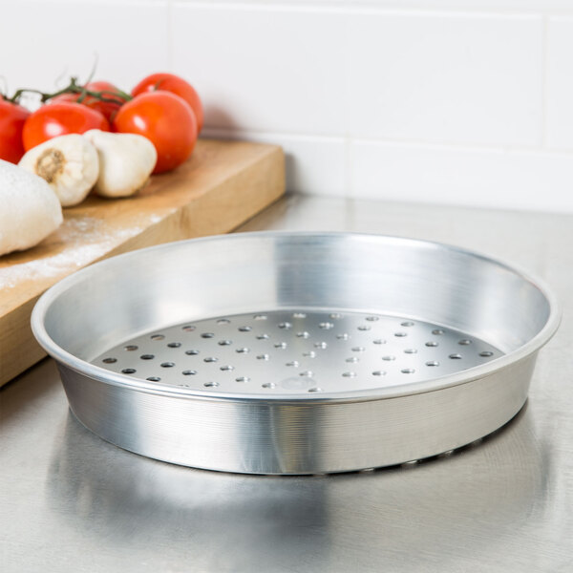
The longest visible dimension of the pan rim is 247 mm.
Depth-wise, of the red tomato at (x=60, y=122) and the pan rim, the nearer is the pan rim.
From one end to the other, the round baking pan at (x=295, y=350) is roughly 288 mm.
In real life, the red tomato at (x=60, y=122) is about 57 mm long.
